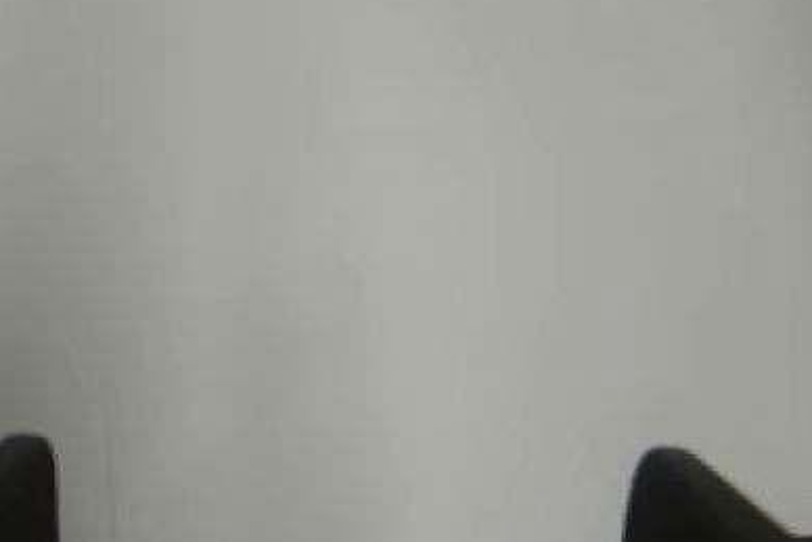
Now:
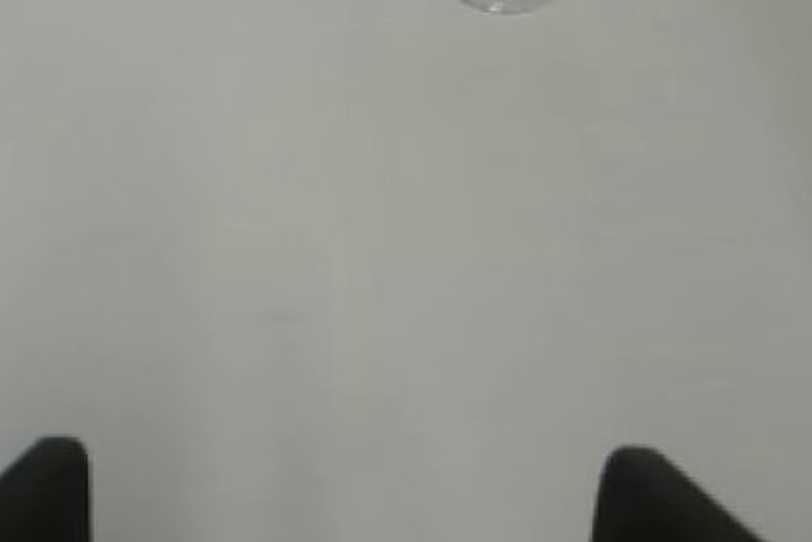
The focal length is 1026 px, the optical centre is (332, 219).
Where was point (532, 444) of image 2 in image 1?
[487, 331]
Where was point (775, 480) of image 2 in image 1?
[703, 367]
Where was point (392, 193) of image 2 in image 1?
[368, 62]
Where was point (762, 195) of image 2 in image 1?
[735, 72]
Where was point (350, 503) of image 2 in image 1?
[318, 385]
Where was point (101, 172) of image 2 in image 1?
[73, 30]
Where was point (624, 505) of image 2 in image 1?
on the gripper
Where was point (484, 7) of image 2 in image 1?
out of view
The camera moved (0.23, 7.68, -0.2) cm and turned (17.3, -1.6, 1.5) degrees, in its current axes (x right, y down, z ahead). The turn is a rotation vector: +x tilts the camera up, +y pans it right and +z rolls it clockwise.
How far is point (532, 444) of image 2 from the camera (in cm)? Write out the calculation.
Match in image 1: (487, 331)
Lens distortion: small
Without the rotation = (487, 331) rotated by (-17.3, 1.6, -1.5) degrees = (538, 662)
Disparity in y = 662 - 444 = 218 px
Pixels from centre = 662 - 219 = 443 px
Depth = (focal length · move down - pixels from centre · move ahead) / disparity = (1026 · 7.68 - 443 · (-0.2)) / 218 = (7879.68 - (-88.6)) / 218 = 7968.28 / 218 = 36.6 cm
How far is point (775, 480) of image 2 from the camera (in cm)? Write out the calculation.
Match in image 1: (703, 367)
Lens distortion: small
Without the rotation = (703, 367) rotated by (-17.3, 1.6, -1.5) degrees = (782, 701)
Disparity in y = 701 - 480 = 221 px
Pixels from centre = 701 - 219 = 482 px
Depth = (focal length · move down - pixels from centre · move ahead) / disparity = (1026 · 7.68 - 482 · (-0.2)) / 221 = (7879.68 - (-96.4)) / 221 = 7976.08 / 221 = 36.1 cm
